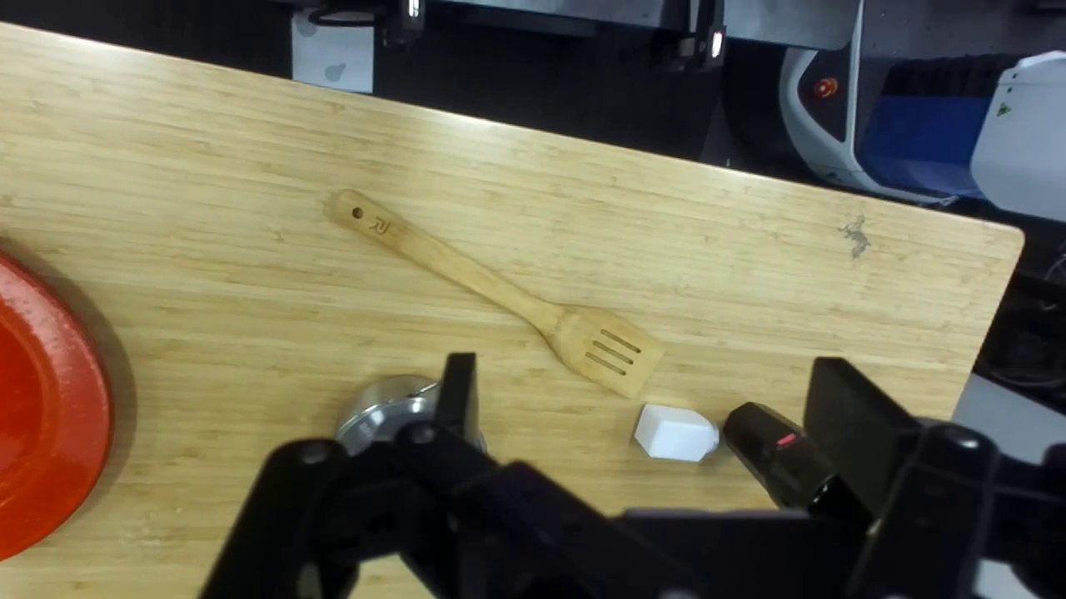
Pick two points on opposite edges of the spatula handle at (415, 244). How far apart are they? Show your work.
True size ≈ 19.4 cm
Edges: (332, 199), (556, 321)
Size in the image = √((556 − 332)² + (321 − 199)²) = 255 px
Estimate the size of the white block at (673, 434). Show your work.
True size ≈ 7.4 cm
Edges: (636, 428), (718, 441)
Size in the image = √((718 − 636)² + (441 − 428)²) = 83 px
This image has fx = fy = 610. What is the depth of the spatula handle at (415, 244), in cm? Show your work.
Distance from the camera = focal length × true size / size in the image = 610 × 19.4 / 255 = 46.4 cm
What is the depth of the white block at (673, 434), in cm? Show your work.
Distance from the camera = focal length × true size / size in the image = 610 × 7.4 / 83 = 54.4 cm
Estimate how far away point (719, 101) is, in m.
1.319
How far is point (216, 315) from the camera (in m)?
0.432
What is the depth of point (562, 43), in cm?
119.4
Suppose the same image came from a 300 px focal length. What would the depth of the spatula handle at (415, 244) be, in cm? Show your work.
Distance from the camera = focal length × true size / size in the image = 300 × 19.4 / 255 = 22.8 cm
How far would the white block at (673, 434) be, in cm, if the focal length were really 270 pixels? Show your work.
Distance from the camera = focal length × true size / size in the image = 270 × 7.4 / 83 = 24.1 cm
